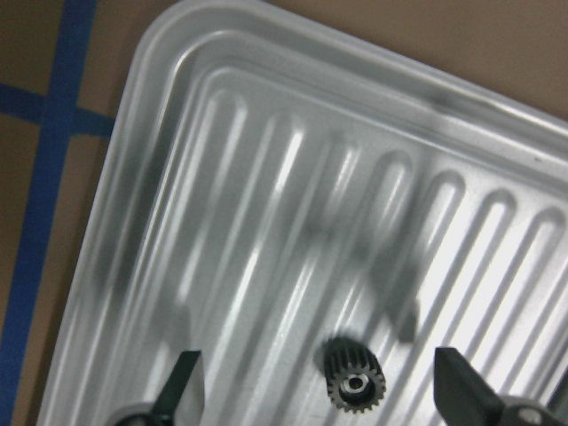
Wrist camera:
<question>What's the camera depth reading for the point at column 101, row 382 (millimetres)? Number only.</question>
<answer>159</answer>
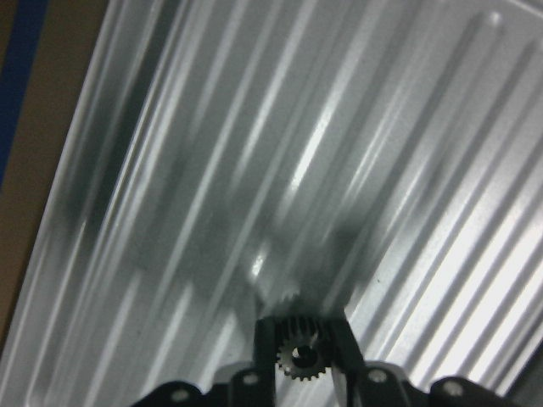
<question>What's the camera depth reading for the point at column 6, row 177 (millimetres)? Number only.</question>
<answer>146</answer>
